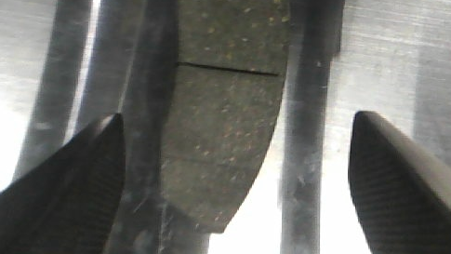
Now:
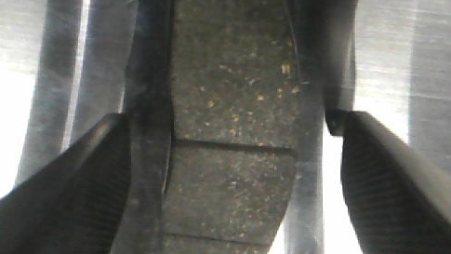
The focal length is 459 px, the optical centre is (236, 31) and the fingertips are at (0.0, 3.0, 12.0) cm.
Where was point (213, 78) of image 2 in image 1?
[214, 6]
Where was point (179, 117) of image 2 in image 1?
[183, 41]
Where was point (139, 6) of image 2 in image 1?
out of view
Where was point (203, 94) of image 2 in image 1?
[204, 20]
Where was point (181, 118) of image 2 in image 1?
[185, 42]
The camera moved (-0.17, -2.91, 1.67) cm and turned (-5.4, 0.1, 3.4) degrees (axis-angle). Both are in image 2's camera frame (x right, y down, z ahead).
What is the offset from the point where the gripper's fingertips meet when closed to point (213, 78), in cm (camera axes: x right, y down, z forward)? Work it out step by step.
In image 1: (214, 6)
Lens distortion: small
Corrected for the turn = (214, 6) rotated by (5.4, -0.1, -3.4) degrees = (210, -36)
Disparity in y = -36 - 78 = -114 px
Pixels from centre = -36 - 31 = -67 px
Depth = (focal length · move down - pixels from centre · move ahead) / disparity = (459 · (-2.91) - (-67) · 1.67) / (-114) = (-1335.69 - (-111.89)) / (-114) = -1223.8 / (-114) = 10.7 cm
Right of the camera = (x - centre x) · depth / focal length = (213 - 236) · 10.7 / 459 = -0.5 cm
Down from the camera = (y - centre y) · depth / focal length = (78 - 31) · 10.7 / 459 = 1.1 cm
Offset = (right, down, depth) - fingertips = (-0.5, 1.1, 10.7) - (0.0, 3.0, 12.0) = (-0.5, -1.9, -1.3) cm
Is that point where the fingertips would close? no
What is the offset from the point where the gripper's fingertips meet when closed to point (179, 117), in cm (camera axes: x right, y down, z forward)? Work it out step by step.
In image 1: (183, 41)
Lens distortion: small
Corrected for the turn = (183, 41) rotated by (5.4, -0.1, -3.4) degrees = (181, 1)
Disparity in y = 1 - 117 = -116 px
Pixels from centre = 1 - 31 = -30 px
Depth = (focal length · move down - pixels from centre · move ahead) / disparity = (459 · (-2.91) - (-30) · 1.67) / (-116) = (-1335.69 - (-50.1)) / (-116) = -1285.59 / (-116) = 11.1 cm
Right of the camera = (x - centre x) · depth / focal length = (179 - 236) · 11.1 / 459 = -1.4 cm
Down from the camera = (y - centre y) · depth / focal length = (117 - 31) · 11.1 / 459 = 2.1 cm
Offset = (right, down, depth) - fingertips = (-1.4, 2.1, 11.1) - (0.0, 3.0, 12.0) = (-1.4, -0.9, -0.9) cm
Is that point where the fingertips would close? maybe
